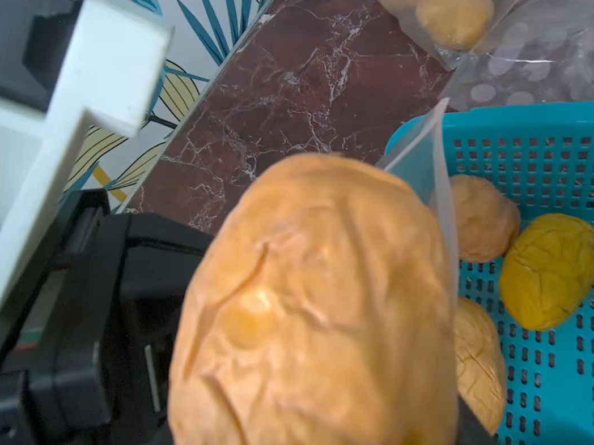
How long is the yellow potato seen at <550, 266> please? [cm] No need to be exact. 8 cm.
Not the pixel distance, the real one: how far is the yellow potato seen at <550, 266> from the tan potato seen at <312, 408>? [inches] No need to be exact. ~11 in
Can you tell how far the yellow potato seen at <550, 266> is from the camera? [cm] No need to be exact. 27 cm or so.
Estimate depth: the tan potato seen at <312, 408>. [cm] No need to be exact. 6 cm or so.
